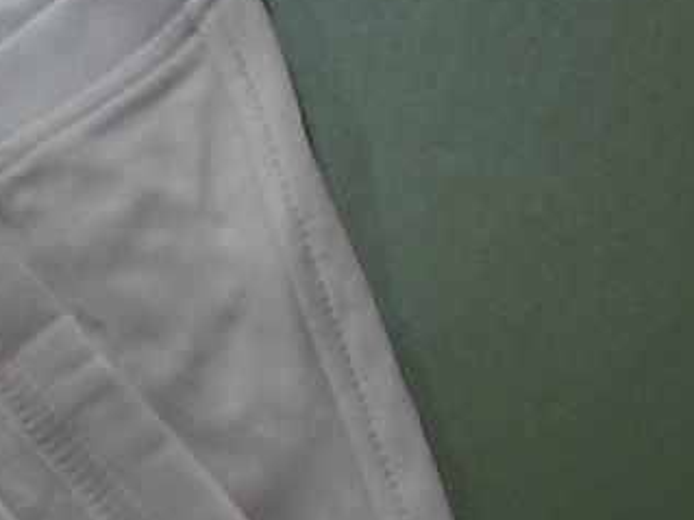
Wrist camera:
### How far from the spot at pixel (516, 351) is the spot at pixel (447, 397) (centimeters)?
about 1.3 centimeters

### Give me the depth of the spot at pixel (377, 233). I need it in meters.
about 0.164 meters

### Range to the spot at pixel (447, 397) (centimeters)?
about 15.8 centimeters

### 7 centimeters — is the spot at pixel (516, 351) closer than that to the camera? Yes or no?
no

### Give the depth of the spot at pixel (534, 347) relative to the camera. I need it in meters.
about 0.158 meters

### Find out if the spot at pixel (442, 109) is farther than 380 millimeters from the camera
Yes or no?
no

